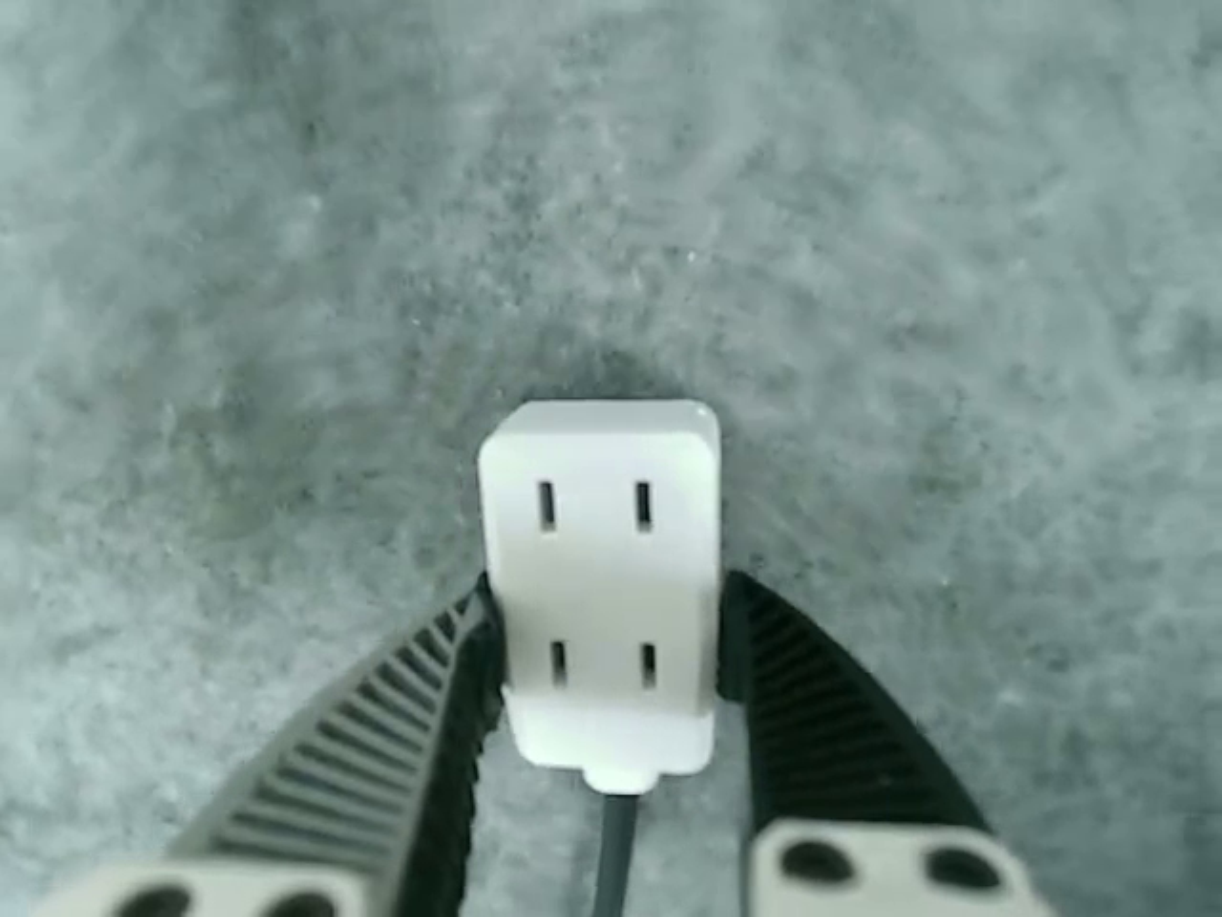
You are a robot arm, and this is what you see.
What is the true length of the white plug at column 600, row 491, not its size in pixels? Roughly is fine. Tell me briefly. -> About 0.05 m, I think.
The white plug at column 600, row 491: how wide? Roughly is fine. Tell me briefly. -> Close to 0.03 m.
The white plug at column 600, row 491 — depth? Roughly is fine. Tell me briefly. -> The depth is 0.10 m.
